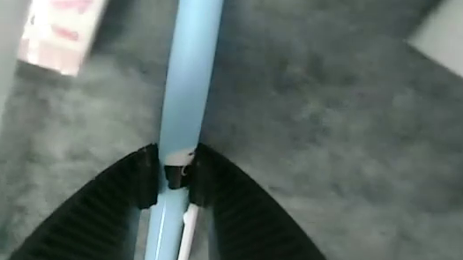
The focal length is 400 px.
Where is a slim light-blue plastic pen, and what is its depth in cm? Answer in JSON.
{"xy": [197, 52], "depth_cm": 10.9}
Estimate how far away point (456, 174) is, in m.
0.13
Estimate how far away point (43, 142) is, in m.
0.13
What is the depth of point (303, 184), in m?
0.13
